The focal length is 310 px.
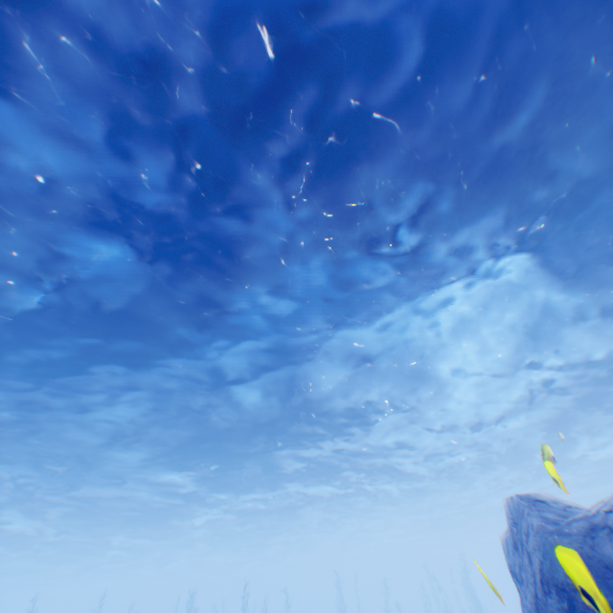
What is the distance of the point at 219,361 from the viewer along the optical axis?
11906mm

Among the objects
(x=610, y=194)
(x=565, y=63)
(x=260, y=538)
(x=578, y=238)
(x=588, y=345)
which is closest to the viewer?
(x=565, y=63)

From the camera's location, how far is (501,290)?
10633 mm

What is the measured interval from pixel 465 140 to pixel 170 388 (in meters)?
13.2

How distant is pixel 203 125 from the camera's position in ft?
20.4

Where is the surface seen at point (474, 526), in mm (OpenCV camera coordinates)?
(28896, 37787, 52688)

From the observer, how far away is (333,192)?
7.50 meters

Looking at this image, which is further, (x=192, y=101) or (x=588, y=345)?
(x=588, y=345)

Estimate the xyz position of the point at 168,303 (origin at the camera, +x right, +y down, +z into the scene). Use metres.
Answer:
(-4.29, -0.10, 9.50)

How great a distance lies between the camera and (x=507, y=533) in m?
7.50

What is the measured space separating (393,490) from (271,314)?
27338 millimetres

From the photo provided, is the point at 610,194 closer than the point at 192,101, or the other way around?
the point at 192,101

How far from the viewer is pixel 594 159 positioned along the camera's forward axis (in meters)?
7.56

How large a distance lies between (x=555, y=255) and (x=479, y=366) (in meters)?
6.27

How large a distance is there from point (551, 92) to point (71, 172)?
10.3 metres

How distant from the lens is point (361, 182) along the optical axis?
24.2ft

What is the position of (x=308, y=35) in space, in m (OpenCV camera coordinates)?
(0.04, -4.76, 5.39)

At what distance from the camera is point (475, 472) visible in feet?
90.4

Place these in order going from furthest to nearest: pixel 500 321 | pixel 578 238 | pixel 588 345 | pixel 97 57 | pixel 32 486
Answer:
1. pixel 32 486
2. pixel 588 345
3. pixel 500 321
4. pixel 578 238
5. pixel 97 57

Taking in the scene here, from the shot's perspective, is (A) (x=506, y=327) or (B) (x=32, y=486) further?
(B) (x=32, y=486)

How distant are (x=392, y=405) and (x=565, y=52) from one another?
14427 mm

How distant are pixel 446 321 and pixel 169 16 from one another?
11.3 meters

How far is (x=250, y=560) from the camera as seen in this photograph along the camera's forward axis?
55281mm
